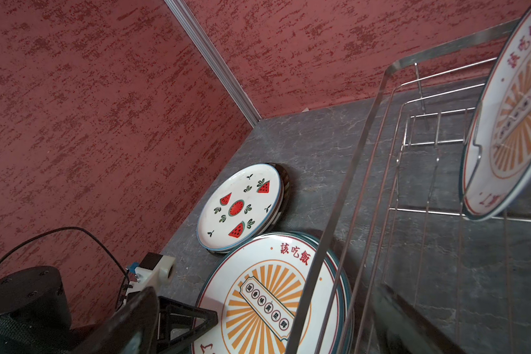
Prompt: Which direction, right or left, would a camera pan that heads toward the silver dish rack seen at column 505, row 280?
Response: right

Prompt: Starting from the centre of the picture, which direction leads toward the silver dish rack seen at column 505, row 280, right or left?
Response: right

